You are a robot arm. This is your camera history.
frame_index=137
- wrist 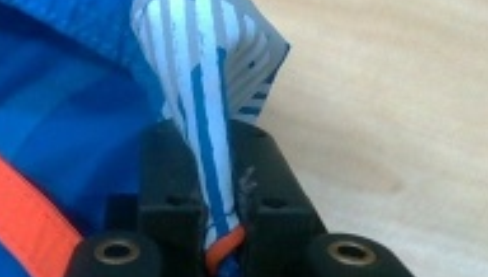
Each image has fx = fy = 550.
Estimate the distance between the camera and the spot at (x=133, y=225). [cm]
~8.8 cm
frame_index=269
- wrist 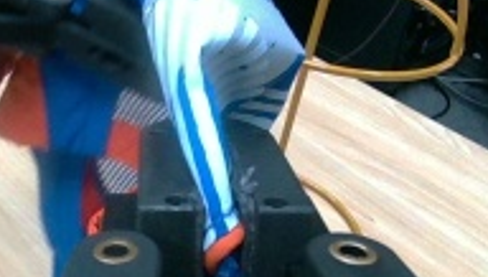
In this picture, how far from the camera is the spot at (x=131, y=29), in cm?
~13.4 cm
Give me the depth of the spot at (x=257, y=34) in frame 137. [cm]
~10.2 cm
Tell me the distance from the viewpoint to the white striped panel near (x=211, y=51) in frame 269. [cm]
~9.5 cm
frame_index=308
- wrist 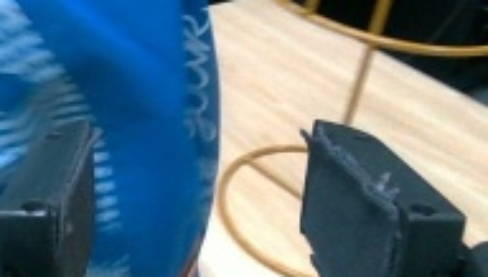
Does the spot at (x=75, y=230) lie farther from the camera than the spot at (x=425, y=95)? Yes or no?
no
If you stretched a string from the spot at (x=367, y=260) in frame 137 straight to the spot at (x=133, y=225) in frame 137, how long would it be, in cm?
~3.6 cm
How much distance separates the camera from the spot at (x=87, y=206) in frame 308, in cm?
~9.1 cm
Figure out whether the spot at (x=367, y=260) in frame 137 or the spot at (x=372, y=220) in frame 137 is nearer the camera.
the spot at (x=367, y=260) in frame 137
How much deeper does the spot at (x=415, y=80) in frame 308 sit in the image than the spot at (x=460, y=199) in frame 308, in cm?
~17.0 cm
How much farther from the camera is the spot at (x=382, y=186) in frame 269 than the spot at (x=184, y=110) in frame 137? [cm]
41.3 cm
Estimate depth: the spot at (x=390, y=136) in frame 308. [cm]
~56.0 cm
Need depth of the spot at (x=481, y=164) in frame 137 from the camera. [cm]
~16.9 cm
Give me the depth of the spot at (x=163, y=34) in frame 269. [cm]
~9.5 cm
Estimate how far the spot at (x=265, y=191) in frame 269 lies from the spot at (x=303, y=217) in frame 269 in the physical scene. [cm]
~0.7 cm
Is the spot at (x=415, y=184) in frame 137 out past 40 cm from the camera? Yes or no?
no
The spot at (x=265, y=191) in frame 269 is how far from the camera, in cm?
~8.3 cm
